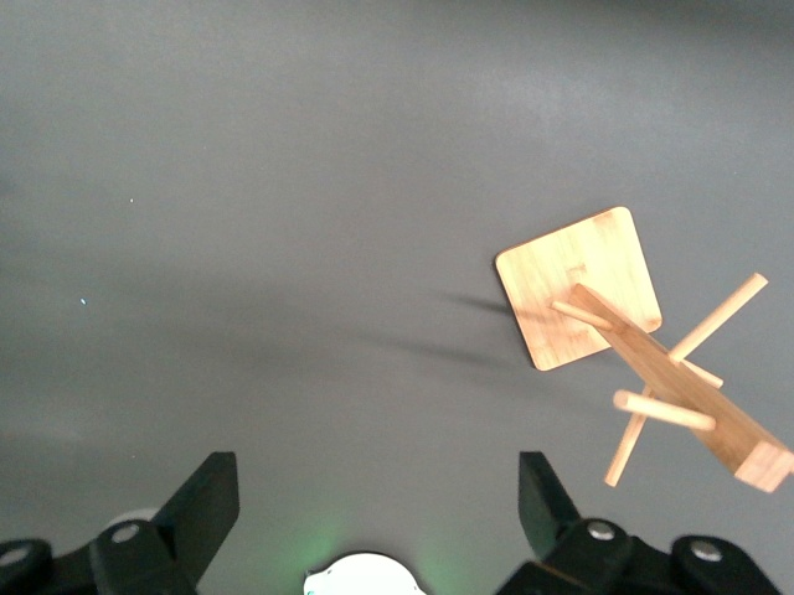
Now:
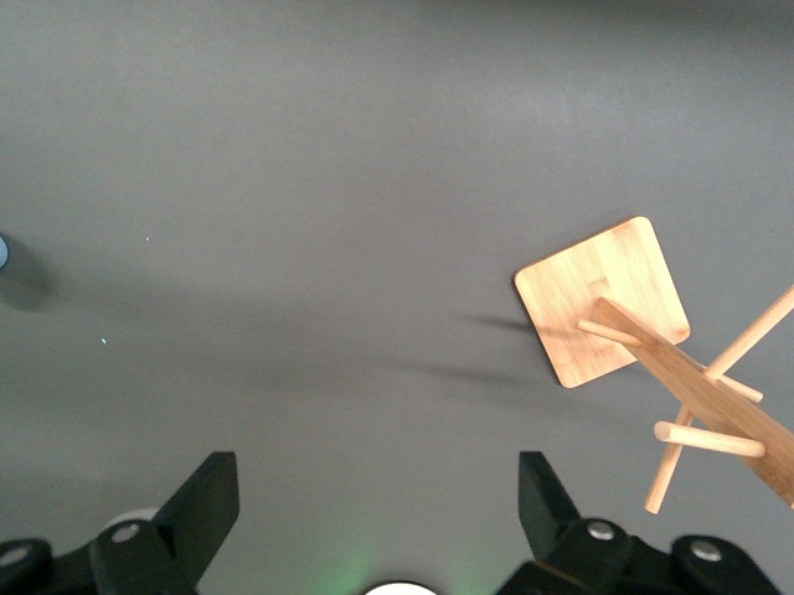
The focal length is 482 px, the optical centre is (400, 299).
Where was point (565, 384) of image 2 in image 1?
[539, 367]
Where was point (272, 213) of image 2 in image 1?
[260, 182]
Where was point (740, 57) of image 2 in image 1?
[726, 56]
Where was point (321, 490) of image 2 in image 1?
[296, 459]
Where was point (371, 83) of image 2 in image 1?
[365, 57]
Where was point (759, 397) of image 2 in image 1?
[720, 383]
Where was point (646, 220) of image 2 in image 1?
[627, 210]
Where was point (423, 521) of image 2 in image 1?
[394, 494]
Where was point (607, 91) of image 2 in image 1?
[597, 80]
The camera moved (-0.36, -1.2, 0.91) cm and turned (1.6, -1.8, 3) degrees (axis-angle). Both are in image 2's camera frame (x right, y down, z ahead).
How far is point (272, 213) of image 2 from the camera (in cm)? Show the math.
Match in image 1: (260, 182)
Lens distortion: small
Without the rotation = (260, 182) rotated by (-1.6, 1.8, -3) degrees = (272, 204)
Disparity in y = 204 − 213 = -9 px, too small to triangulate
Depth by eye ≈ 55.6 cm
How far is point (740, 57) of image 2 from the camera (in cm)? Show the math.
Match in image 1: (726, 56)
Lens distortion: small
Without the rotation = (726, 56) rotated by (-1.6, 1.8, -3) degrees = (731, 51)
Disparity in x = 731 − 740 = -9 px, too small to triangulate
Depth by eye ≈ 48.9 cm
